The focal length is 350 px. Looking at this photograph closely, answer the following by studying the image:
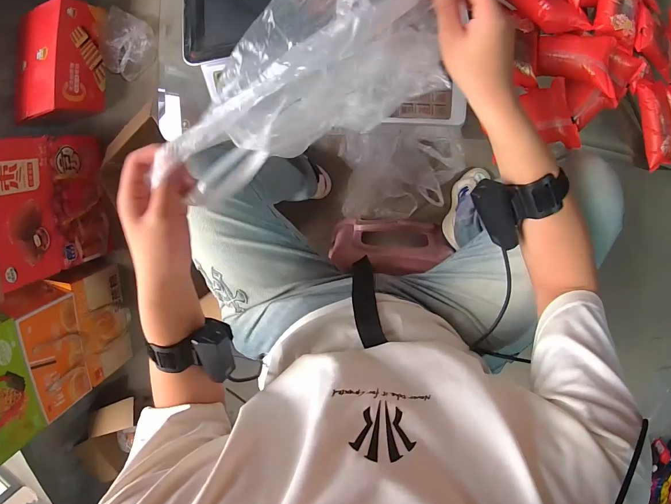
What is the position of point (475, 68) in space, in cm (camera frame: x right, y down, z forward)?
(12.3, -15.0, 25.0)

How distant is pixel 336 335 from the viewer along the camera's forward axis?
0.419 m

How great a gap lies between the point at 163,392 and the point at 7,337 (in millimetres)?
681

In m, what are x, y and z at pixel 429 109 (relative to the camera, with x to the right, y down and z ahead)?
(0.123, -0.175, 0.405)

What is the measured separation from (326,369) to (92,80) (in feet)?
3.930

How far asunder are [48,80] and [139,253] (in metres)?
0.963

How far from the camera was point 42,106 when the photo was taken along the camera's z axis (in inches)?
28.56

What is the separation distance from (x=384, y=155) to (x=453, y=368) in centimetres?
56.4

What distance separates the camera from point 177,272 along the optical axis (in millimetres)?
301

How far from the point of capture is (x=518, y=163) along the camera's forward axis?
290 millimetres

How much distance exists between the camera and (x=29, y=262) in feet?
2.294

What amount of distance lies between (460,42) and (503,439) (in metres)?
0.301

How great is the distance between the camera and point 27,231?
0.696 meters

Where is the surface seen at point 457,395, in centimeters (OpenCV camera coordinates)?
(10.9, 12.0, 27.6)

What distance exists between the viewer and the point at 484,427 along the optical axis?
22.4 cm

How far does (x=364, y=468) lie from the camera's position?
0.679 feet

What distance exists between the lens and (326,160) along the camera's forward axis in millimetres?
902

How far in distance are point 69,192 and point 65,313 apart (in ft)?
1.243
